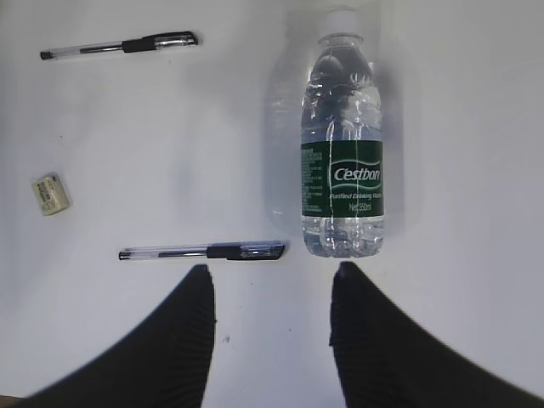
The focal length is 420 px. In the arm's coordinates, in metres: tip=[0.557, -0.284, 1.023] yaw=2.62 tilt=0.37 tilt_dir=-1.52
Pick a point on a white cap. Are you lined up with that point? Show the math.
White cap: pixel (341, 20)
Going straight down, the gripper lands at: (316, 195)
Error right in the picture ≈ 0.014 m
Error up in the picture ≈ 0.122 m
Picture right, in the arm's axes = (cos(yaw), sin(yaw)) = (cos(2.62), sin(2.62)) = (-0.867, 0.498)
Picture up, in the arm's axes = (-sin(yaw), cos(yaw)) = (-0.498, -0.867)
Move = error right × picture right + error up × picture up = 0.014 × (-0.867, 0.498) + 0.122 × (-0.498, -0.867) = (-0.073, -0.099) m
New position = tip + move = (0.557, -0.284) + (-0.073, -0.099) = (0.484, -0.383) m
Length of the move = √((-0.073)² + (-0.099)²) = 0.123 m
Lined up (within 0.02 m)? 0.123 ≥ 0.02, so no
